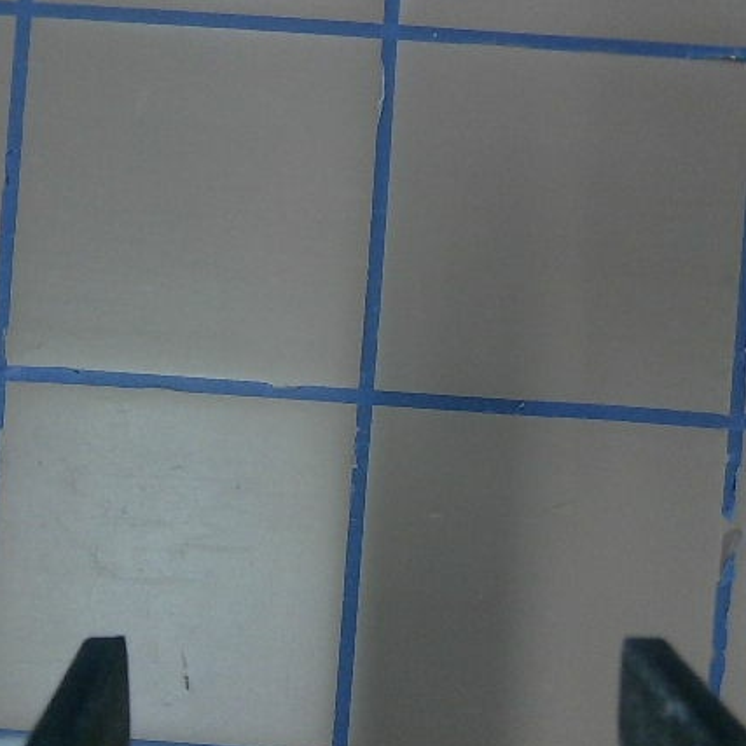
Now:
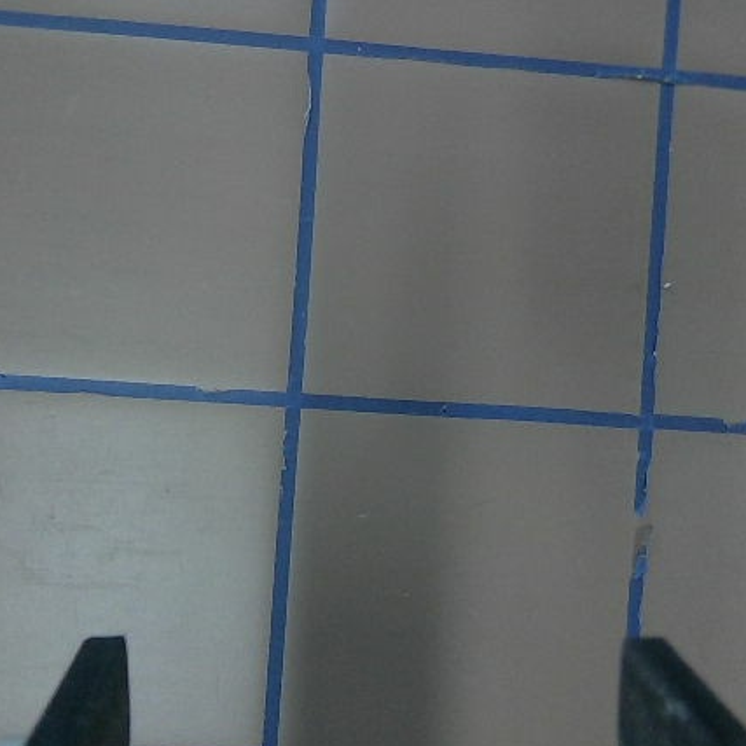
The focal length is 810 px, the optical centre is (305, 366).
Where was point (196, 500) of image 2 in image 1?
[266, 497]
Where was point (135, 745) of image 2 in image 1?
[201, 741]
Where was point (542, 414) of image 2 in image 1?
[625, 414]
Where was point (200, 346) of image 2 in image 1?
[270, 342]
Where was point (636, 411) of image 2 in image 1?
[726, 410]
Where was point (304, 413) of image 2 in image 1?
[376, 410]
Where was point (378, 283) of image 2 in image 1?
[453, 277]
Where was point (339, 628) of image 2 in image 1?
[411, 629]
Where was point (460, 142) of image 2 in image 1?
[540, 129]
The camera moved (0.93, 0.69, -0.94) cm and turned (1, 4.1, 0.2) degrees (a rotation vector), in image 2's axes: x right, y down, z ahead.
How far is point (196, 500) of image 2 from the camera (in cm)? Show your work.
In image 1: (266, 497)
Lens distortion: small
Without the rotation = (266, 497) rotated by (-1, -4.1, -0.2) degrees = (208, 513)
Shift in y = 513 - 500 = 13 px
Pixels from centre = 513 - 366 = 147 px
Depth = (focal length * move down - pixels from centre * move ahead) / shift = (810 * 0.69 - 147 * (-0.94)) / 13 = (558.9 - (-138.18)) / 13 = 697.08 / 13 = 53.6 cm
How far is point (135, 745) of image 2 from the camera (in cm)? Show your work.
In image 1: (201, 741)
Lens distortion: small
Without the rotation = (201, 741) rotated by (-1, -4.1, -0.2) degrees = (142, 763)
Shift in y = 763 - 745 = 18 px
Pixels from centre = 763 - 366 = 397 px
Depth = (focal length * move down - pixels from centre * move ahead) / shift = (810 * 0.69 - 397 * (-0.94)) / 18 = (558.9 - (-373.18)) / 18 = 932.08 / 18 = 51.8 cm
